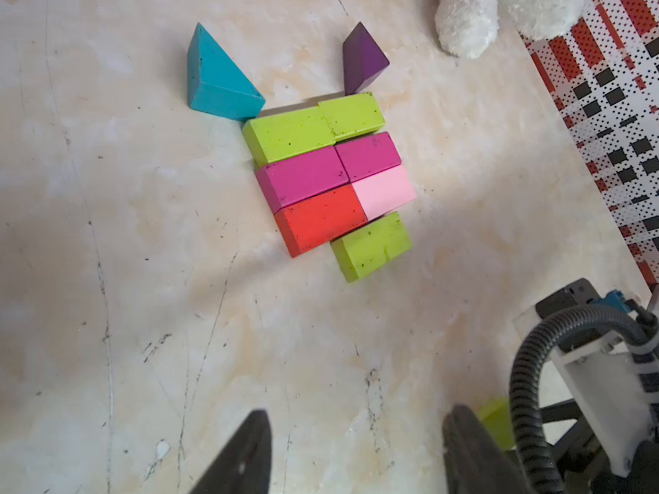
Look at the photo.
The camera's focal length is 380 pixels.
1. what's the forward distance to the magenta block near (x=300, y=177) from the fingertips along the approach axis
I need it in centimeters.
Roughly 17.8 cm.
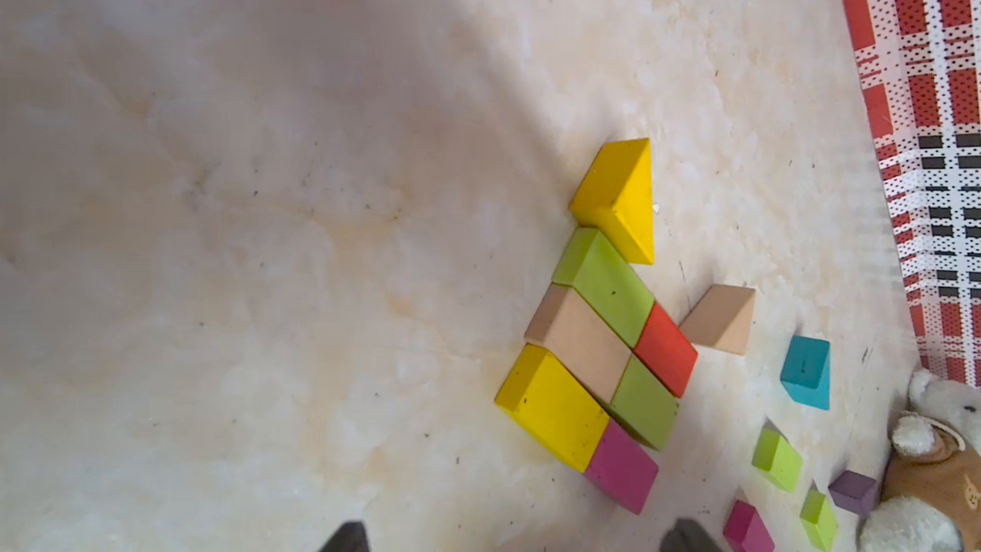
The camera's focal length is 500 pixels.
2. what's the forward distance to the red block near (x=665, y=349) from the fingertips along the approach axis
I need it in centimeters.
Roughly 17.2 cm.
